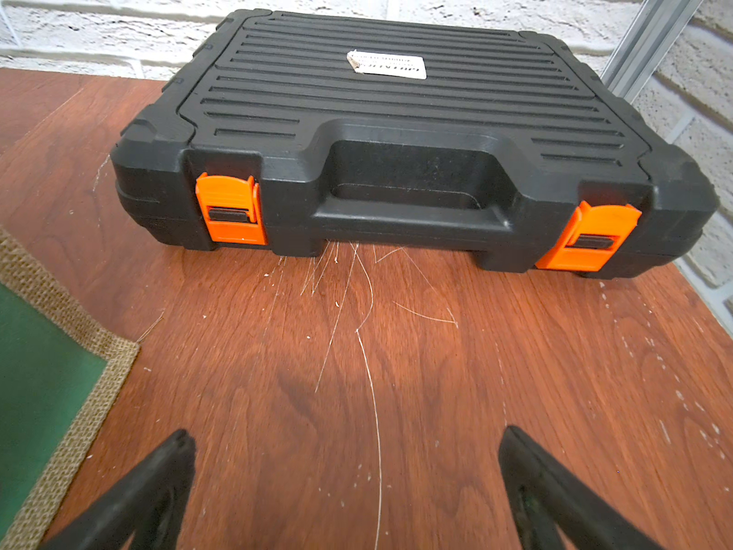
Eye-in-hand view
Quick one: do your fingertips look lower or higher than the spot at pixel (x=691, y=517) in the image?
Higher
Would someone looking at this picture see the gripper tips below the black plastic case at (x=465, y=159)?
Yes
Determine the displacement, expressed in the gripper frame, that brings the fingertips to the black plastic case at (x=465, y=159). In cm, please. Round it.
Right: 7 centimeters, up: 6 centimeters, forward: 15 centimeters
